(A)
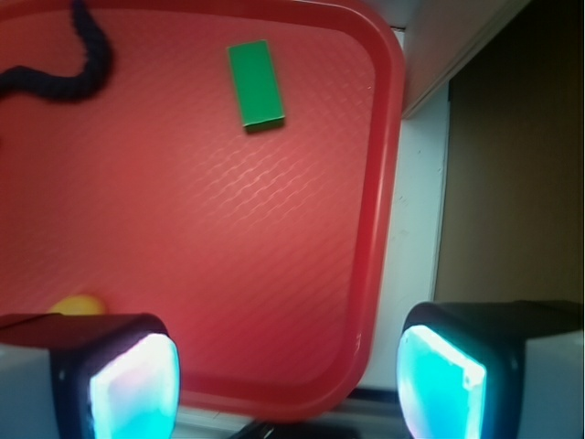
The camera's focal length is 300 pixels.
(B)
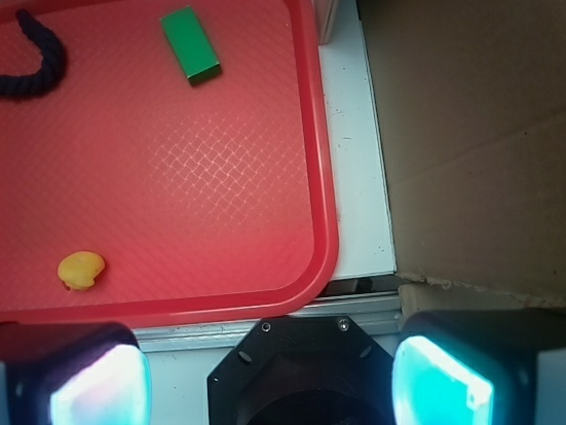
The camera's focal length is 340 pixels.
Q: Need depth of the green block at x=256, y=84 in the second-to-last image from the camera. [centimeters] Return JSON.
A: {"answer_cm": 22.3}
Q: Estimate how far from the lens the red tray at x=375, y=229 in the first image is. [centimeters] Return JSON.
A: {"answer_cm": 21.2}
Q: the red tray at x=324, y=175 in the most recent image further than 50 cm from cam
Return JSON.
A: {"answer": false}
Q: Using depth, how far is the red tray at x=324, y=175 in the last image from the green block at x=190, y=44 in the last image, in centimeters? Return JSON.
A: {"answer_cm": 15.9}
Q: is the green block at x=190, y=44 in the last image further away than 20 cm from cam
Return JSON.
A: {"answer": true}
